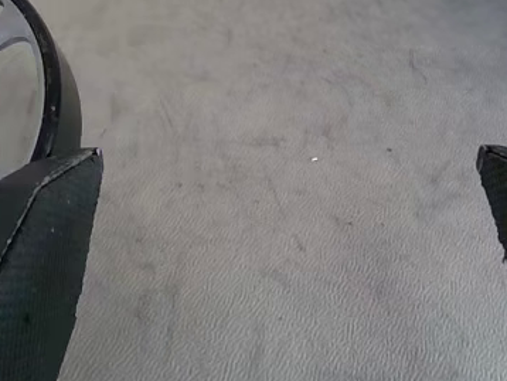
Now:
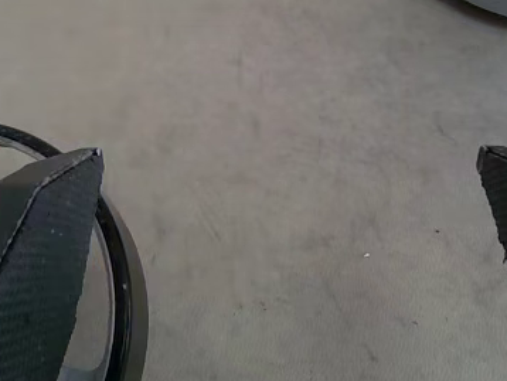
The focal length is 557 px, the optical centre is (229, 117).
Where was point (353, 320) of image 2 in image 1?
[289, 213]
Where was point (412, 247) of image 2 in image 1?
[362, 159]
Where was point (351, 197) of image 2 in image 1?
[311, 110]
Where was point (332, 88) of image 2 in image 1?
[311, 16]
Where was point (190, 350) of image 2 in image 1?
[120, 213]
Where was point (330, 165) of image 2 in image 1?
[296, 79]
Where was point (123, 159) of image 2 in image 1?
[92, 46]
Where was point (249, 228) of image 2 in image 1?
[203, 121]
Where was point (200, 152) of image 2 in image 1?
[169, 51]
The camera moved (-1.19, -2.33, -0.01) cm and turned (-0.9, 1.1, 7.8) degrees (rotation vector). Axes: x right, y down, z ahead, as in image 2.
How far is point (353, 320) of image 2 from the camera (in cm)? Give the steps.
Same point in image 1: (289, 213)
Lens distortion: small
Without the rotation = (289, 213) rotated by (0.9, -1.1, -7.8) degrees = (290, 196)
Shift in y = 196 - 320 = -124 px
Pixels from centre = 196 - 117 = 79 px
Depth = (focal length × move down - pixels from centre × move ahead) / shift = (557 × (-2.33) - 79 × (-0.01)) / (-124) = (-1297.81 - (-0.79)) / (-124) = -1297.02 / (-124) = 10.5 cm
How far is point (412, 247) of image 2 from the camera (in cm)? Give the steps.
Same point in image 1: (362, 159)
Lens distortion: small
Without the rotation = (362, 159) rotated by (0.9, -1.1, -7.8) degrees = (355, 132)
Shift in y = 132 - 247 = -115 px
Pixels from centre = 132 - 117 = 15 px
Depth = (focal length × move down - pixels from centre × move ahead) / shift = (557 × (-2.33) - 15 × (-0.01)) / (-115) = (-1297.81 - (-0.15)) / (-115) = -1297.66 / (-115) = 11.3 cm
